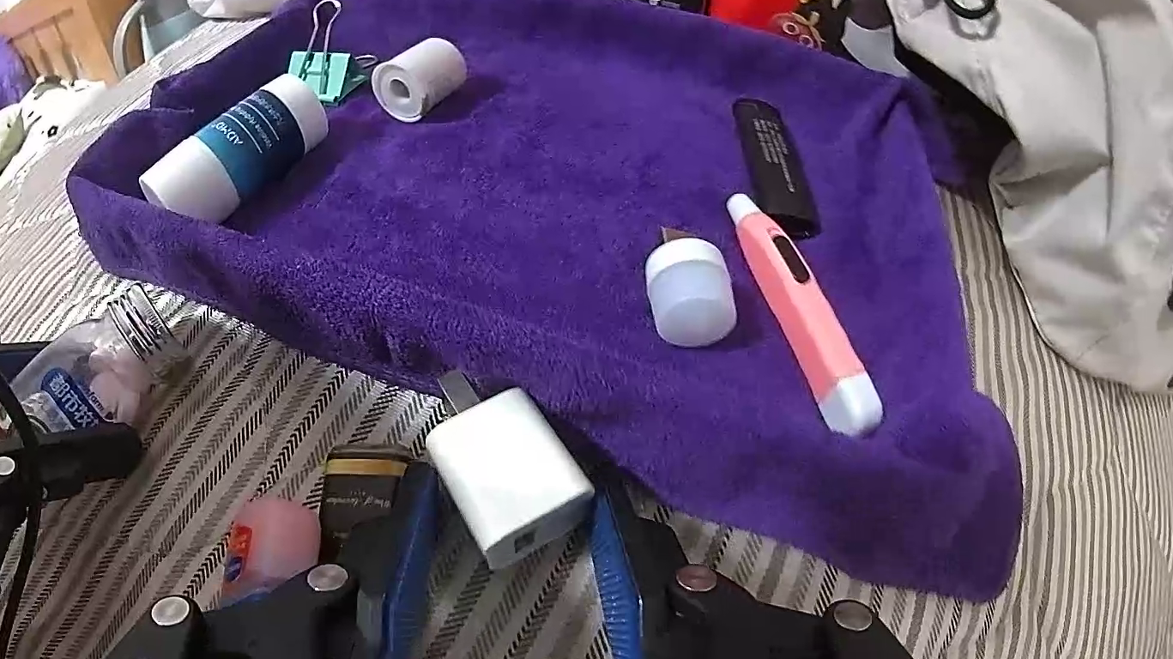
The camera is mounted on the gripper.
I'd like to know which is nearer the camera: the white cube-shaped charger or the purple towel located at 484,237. white cube-shaped charger
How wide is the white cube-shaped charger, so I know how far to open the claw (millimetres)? 25
